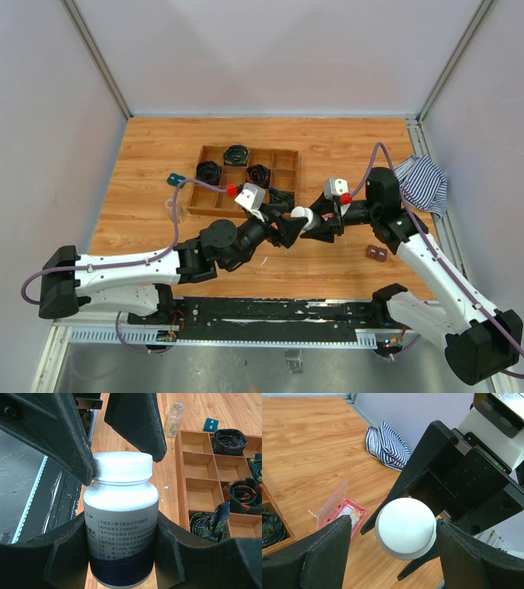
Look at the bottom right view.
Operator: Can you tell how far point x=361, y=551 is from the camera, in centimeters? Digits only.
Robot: 42.9
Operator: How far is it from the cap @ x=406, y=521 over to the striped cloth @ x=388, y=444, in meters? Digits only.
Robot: 0.555
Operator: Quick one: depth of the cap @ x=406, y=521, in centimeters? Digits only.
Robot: 13.9
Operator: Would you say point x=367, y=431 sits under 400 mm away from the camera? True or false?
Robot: false
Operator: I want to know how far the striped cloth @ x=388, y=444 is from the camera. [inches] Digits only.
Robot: 26.2
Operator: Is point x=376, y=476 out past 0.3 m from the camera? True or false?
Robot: true
